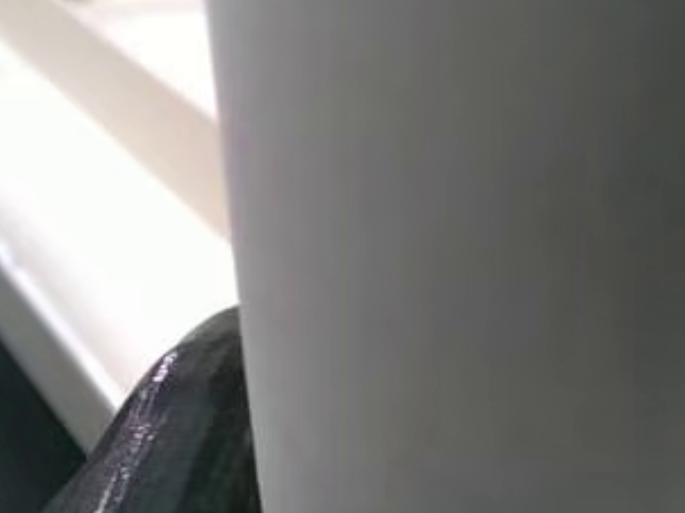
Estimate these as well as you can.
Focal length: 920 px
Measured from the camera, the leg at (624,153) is 49 mm away.
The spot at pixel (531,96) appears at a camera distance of 49 mm.
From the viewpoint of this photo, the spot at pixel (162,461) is 63 mm away.
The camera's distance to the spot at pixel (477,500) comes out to 53 mm.
